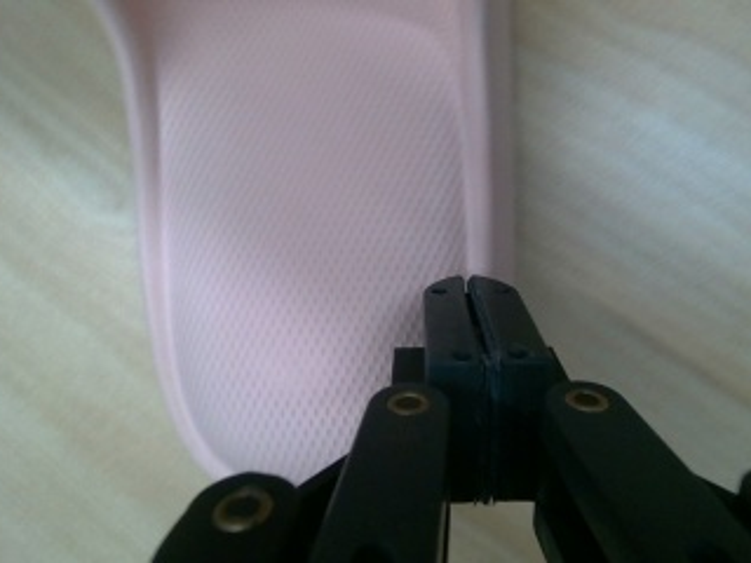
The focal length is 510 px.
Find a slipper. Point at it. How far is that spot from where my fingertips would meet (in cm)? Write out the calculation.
Where the fingertips would meet: pixel (464, 311), depth ≈ 11.2 cm
Slipper: pixel (320, 116), depth ≈ 12.8 cm
Forward = object depth - fingertip depth = 12.8 - 11.2 = 1.6 cm
Right of the fingertips ≈ -3.5 cm
Down from the fingertips ≈ -4.8 cm
Total distance = √(forward² + right² + down²) = √(1.6² + (-3.5)² + (-4.8)²) = 6.2 cm
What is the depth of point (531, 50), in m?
0.140
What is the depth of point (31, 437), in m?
0.147
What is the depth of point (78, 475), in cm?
14.6
